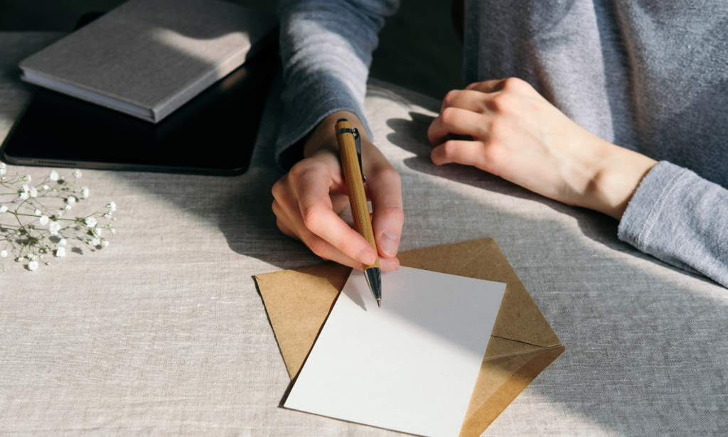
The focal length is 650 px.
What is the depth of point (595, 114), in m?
0.50
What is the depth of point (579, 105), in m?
0.49
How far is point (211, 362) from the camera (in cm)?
34.4
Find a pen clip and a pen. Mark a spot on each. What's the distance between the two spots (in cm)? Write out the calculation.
Pen clip: at (359, 151), depth ~ 41.4 cm
Pen: at (359, 198), depth ~ 38.5 cm
Gap across the image ~ 3.1 cm
Depth gap = 41.4 - 38.5 = 2.9 cm
Distance = sqrt(gap across the image**2 + depth gap**2) = sqrt(3.1**2 + 2.9**2) = 4.2 cm
